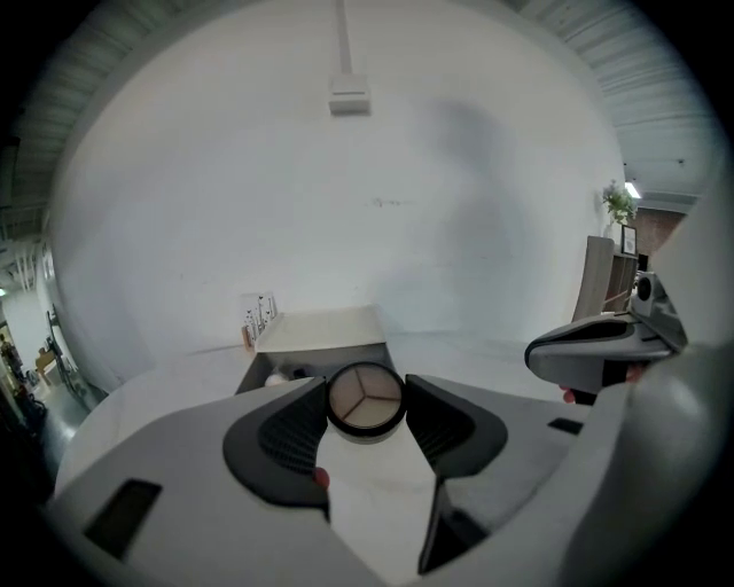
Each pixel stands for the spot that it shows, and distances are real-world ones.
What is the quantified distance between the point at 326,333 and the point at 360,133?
1.420 feet

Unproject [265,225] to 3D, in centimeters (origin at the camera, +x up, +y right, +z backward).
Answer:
(15.3, -22.4, -34.0)

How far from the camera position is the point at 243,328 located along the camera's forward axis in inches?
15.15

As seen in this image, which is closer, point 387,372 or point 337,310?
point 387,372

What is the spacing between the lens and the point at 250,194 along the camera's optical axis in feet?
1.032

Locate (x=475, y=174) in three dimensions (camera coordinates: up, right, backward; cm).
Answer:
(29.7, 27.1, -33.9)

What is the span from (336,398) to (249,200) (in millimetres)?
431

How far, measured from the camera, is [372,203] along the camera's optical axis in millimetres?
348

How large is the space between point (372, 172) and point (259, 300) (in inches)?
15.50

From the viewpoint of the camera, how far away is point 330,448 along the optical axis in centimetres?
17.9

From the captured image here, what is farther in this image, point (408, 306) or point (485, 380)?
point (408, 306)

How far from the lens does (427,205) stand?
357mm

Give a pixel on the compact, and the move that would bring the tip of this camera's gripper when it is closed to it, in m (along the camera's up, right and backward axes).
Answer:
[365,401], offset (-0.009, -0.009, 0.020)

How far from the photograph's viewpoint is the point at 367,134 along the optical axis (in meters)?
0.300

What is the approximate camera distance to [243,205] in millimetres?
320

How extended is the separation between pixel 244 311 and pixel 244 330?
0.050m

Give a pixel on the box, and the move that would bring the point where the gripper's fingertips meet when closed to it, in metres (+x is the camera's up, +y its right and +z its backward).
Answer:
(319, 334), offset (-0.025, -0.099, -0.215)

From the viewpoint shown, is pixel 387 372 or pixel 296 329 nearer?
pixel 387 372

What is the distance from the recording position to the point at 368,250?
37.7 cm
